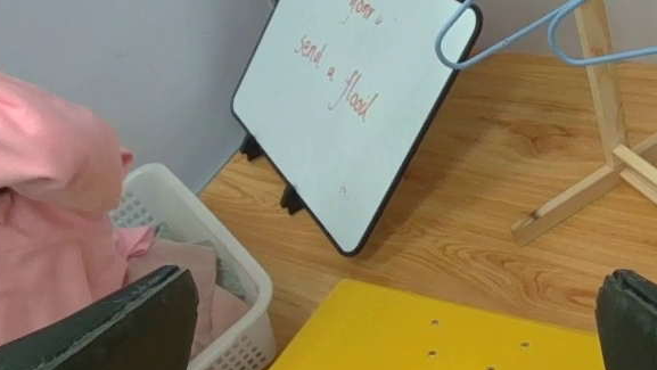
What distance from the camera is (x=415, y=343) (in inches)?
23.90

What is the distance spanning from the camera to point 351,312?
66.1 centimetres

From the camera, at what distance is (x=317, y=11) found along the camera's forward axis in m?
0.970

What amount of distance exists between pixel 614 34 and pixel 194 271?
56.0cm

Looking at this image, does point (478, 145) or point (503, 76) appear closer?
point (478, 145)

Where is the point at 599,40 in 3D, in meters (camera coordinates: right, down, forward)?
(0.245, -0.130, 0.643)

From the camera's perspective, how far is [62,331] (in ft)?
0.361

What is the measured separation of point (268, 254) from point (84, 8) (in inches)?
15.40

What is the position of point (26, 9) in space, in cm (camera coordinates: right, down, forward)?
(-35.5, -20.8, 90.8)

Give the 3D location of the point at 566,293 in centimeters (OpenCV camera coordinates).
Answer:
(22.9, 10.4, 68.3)

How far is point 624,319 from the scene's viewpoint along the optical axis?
0.125m

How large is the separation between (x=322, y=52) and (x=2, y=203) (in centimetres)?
50.3

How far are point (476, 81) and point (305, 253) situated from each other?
32.8 centimetres

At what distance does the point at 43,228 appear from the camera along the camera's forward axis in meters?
0.533

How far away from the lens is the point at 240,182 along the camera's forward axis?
3.352 ft

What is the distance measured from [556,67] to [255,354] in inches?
20.56

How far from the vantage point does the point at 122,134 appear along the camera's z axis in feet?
3.384

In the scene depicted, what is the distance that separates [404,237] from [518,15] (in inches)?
13.27

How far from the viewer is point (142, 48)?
3.371 ft
